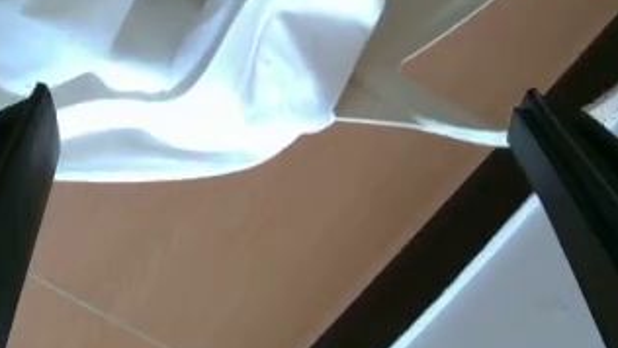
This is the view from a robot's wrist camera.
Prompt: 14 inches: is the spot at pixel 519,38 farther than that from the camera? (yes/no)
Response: Yes.

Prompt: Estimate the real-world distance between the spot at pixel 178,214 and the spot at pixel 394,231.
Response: About 11.4 inches.

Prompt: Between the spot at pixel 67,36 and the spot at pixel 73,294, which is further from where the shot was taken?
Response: The spot at pixel 73,294.

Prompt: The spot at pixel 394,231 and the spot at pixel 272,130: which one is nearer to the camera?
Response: The spot at pixel 272,130.

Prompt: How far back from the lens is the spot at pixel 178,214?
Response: About 27.1 inches.

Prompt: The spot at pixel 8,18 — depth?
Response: About 9.7 inches.

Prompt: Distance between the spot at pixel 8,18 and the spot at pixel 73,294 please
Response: About 19.2 inches.

